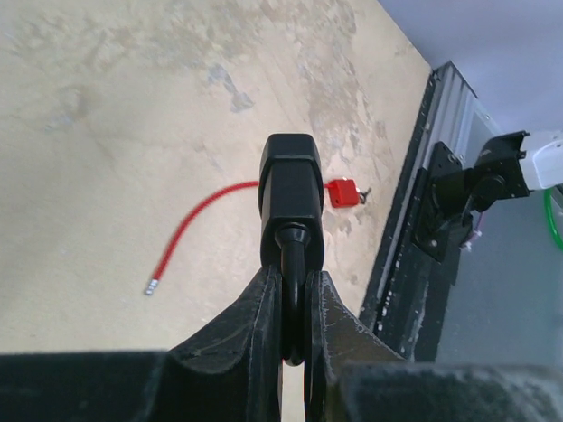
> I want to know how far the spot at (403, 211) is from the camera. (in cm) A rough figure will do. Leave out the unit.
55
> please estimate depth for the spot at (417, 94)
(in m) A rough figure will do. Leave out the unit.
0.64
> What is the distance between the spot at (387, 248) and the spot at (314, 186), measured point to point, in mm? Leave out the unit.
379
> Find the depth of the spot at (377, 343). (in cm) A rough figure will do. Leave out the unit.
8
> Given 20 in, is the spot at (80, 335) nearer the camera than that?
yes
